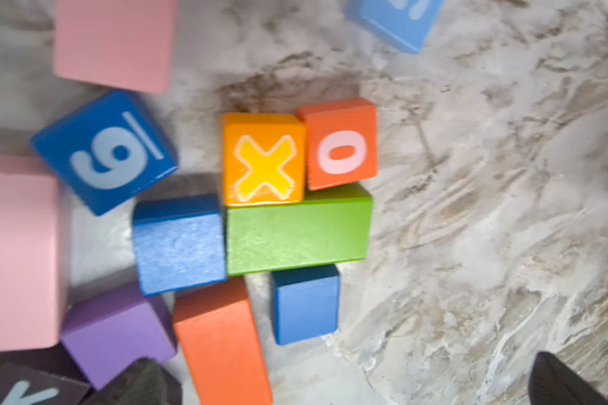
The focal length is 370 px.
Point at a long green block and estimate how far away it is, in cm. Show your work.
Location: (316, 232)
Endpoints: (227, 237), (370, 220)
Size in pixels = sqrt((370 - 227)^2 + (237 - 220)^2) = 144 px
True size: about 5.8 cm
Distance from the camera = focal length * true size / size in pixels = 370 * 5.8 / 144 = 14.9 cm
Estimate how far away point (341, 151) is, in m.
0.14
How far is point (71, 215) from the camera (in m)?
0.13
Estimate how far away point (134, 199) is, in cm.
13.5
